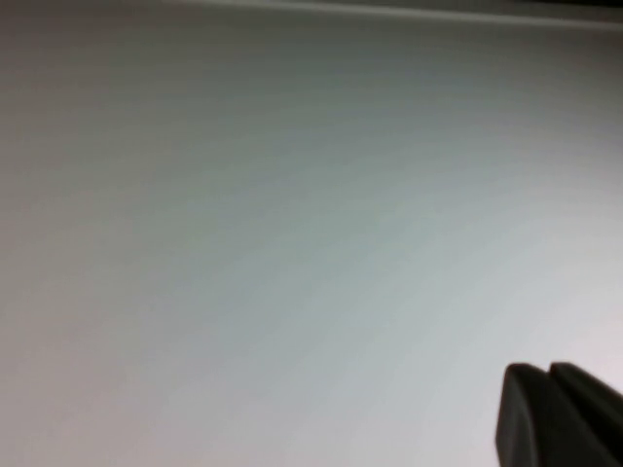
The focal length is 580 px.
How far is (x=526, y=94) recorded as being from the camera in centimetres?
76.0

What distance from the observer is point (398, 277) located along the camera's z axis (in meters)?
0.547

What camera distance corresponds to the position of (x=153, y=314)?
1.640 ft

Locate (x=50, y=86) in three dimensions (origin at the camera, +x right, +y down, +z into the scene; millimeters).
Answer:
(-292, -186, 673)

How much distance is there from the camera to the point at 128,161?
2.002ft

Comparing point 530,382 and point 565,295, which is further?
point 565,295

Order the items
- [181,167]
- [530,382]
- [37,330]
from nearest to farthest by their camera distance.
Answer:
[530,382]
[37,330]
[181,167]

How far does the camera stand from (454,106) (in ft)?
2.391

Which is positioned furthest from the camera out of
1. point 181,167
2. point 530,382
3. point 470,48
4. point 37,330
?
point 470,48

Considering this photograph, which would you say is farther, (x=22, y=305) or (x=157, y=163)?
(x=157, y=163)

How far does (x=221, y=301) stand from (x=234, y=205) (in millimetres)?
114

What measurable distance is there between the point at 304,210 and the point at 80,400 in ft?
0.883

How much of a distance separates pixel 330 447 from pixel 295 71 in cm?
48.4

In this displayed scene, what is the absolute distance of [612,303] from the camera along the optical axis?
0.553 meters

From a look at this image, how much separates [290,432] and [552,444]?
1.235 feet

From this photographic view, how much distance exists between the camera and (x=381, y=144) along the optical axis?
0.666 meters

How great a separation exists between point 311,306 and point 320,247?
7.0 centimetres

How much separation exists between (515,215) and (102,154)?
1.427 feet

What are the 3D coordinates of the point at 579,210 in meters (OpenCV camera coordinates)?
(0.291, -0.041, 0.629)

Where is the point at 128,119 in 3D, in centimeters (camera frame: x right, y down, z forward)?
(-19.7, -14.4, 65.1)

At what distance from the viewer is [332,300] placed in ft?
1.719

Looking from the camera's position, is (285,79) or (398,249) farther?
(285,79)

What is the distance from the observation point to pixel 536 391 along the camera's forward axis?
0.097 m
